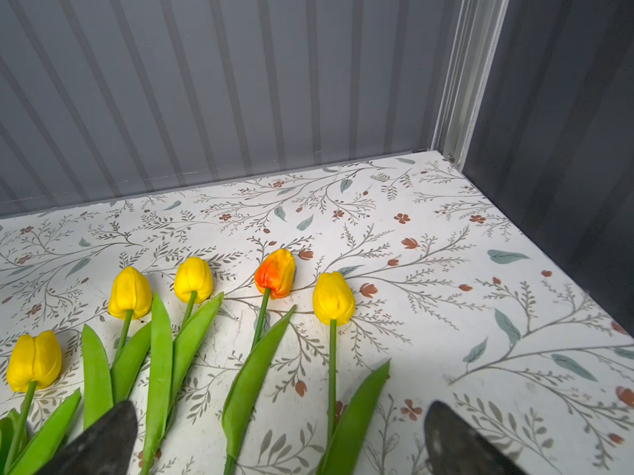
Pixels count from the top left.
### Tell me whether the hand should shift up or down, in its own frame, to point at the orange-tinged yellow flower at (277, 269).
Down.

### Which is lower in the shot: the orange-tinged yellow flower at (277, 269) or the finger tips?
The finger tips.

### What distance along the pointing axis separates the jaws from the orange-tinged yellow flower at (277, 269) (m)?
0.150 meters.

